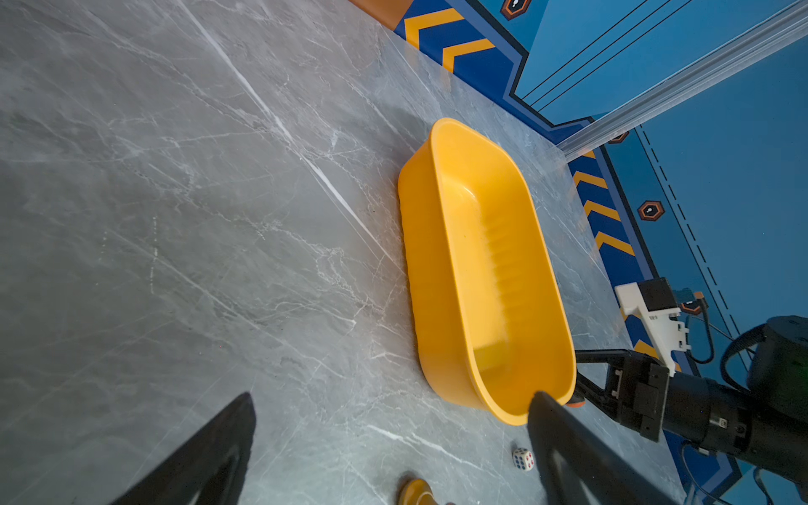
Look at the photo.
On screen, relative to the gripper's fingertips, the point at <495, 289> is higher.
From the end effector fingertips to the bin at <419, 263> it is 0.15 metres.
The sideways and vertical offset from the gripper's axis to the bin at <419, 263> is 0.02 metres to the right and 0.03 metres down.
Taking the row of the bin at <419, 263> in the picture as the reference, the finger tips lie below it.
